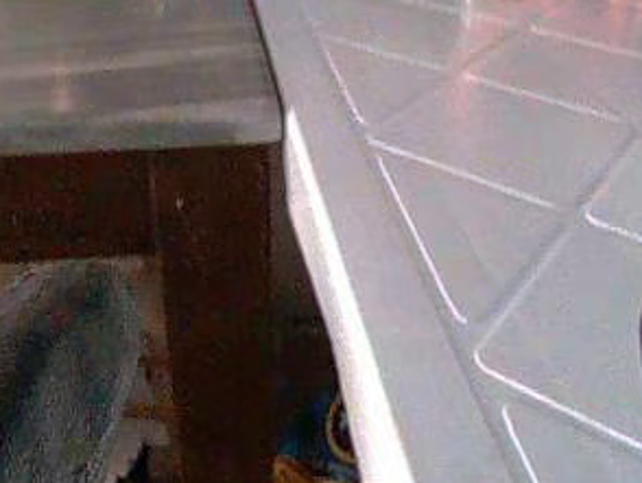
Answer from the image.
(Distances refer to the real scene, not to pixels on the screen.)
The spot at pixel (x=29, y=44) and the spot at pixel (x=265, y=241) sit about 17.0 cm from each other.
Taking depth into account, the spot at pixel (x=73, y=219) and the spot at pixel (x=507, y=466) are 27.5 cm apart.
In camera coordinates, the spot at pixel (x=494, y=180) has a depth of 36.3 cm.
